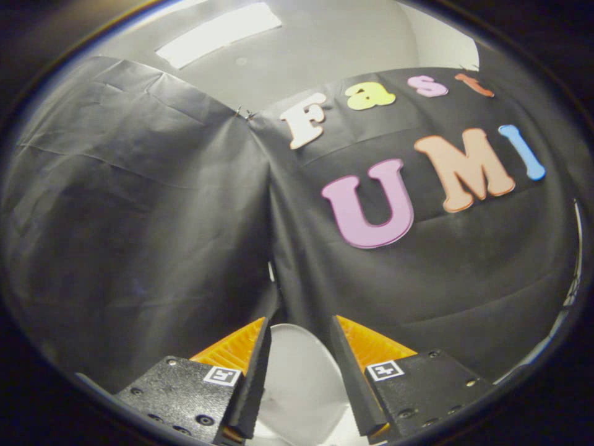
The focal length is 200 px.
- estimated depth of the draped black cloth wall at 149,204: 0.44 meters
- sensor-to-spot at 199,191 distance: 0.59 meters
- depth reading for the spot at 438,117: 0.52 meters
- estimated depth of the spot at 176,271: 0.41 meters
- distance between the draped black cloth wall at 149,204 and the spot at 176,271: 0.23 meters
